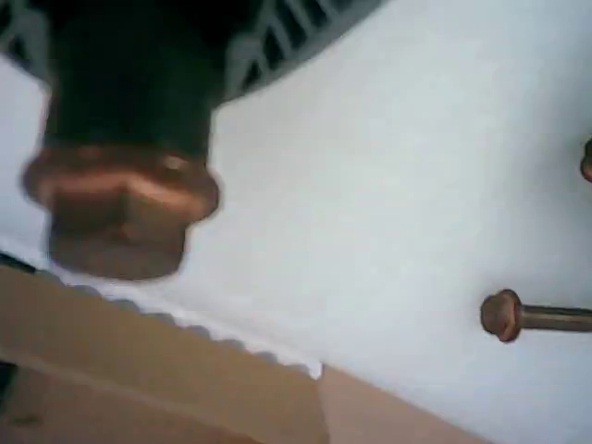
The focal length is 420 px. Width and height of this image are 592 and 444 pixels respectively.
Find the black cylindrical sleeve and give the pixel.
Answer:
[129,84]

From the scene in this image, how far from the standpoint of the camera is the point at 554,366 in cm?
25.8
